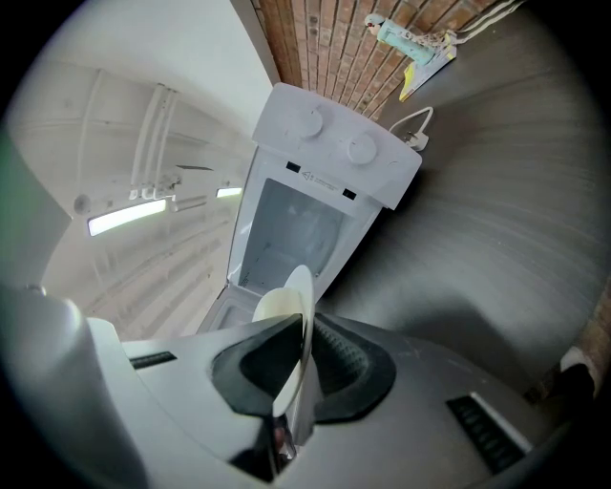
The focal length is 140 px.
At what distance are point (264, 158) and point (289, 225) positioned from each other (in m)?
0.35

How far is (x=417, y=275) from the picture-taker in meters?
0.14

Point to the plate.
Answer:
(303, 290)

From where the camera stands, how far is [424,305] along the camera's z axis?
0.12 metres

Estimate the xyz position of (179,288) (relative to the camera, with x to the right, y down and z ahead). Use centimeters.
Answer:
(-381.7, 135.9, 333.0)

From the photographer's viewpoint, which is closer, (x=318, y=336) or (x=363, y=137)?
(x=318, y=336)

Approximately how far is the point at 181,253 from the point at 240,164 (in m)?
2.92

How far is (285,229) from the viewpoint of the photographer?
56.4 centimetres

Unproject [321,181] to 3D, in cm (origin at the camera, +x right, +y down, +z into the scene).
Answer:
(2.2, -10.2, 22.9)

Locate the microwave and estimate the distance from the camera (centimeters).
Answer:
[325, 210], 52.0 centimeters

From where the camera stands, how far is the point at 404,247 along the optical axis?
18.1 centimetres

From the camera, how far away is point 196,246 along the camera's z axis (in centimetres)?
366.4

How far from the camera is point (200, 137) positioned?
1872 millimetres

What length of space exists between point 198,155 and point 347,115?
3224mm

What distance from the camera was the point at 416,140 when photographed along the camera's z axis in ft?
0.64

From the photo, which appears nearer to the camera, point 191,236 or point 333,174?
point 333,174

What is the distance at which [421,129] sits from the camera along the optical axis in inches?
7.60

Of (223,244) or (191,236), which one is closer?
(191,236)
